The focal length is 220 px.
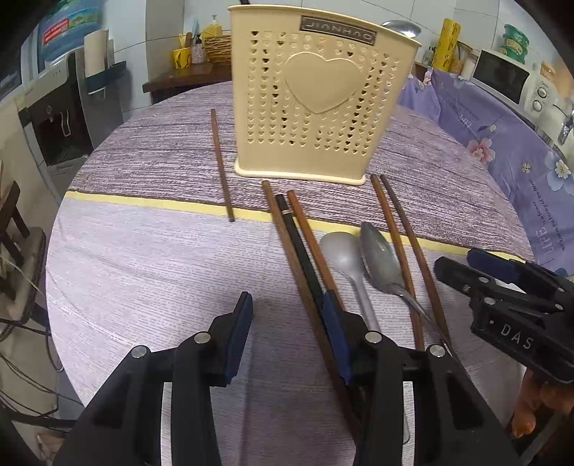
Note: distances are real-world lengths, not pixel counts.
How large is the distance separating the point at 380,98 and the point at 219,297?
0.185 metres

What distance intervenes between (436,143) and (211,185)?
427mm

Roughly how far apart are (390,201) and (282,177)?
4.35 inches

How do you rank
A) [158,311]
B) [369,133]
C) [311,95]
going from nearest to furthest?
[158,311] → [311,95] → [369,133]

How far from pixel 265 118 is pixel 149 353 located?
0.170 metres

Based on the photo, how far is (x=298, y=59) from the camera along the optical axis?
11.2 cm

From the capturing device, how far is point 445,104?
667mm

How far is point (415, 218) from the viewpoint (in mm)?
193

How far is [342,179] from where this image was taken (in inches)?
8.09

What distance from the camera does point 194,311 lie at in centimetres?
12.0

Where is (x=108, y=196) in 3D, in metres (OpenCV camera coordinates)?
(-0.184, -0.045, 0.168)

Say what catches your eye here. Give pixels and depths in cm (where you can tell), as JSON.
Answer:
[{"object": "wicker basket", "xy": [215, 50]}, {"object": "lone chopstick", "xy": [221, 165], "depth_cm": 20.4}, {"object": "water dispenser", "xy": [61, 118]}, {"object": "microwave", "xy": [502, 75]}, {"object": "cream perforated utensil holder", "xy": [316, 104], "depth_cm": 14.2}]

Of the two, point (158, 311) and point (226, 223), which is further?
point (226, 223)

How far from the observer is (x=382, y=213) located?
190 millimetres

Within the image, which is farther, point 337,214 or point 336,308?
point 337,214

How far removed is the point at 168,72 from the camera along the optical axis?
620 mm

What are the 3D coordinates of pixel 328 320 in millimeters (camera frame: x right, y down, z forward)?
(20, 40, 104)

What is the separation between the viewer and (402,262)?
15.4 centimetres
